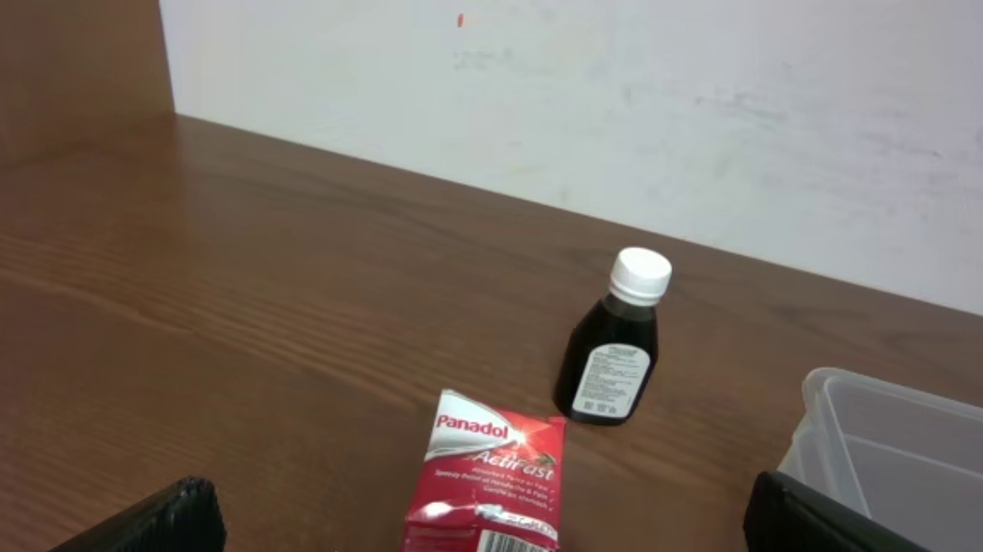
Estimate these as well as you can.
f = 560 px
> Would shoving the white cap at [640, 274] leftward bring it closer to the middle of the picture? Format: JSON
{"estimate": "yes"}
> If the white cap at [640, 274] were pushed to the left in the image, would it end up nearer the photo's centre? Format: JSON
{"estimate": "yes"}
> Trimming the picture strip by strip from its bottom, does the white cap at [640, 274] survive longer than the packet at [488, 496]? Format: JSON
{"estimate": "yes"}
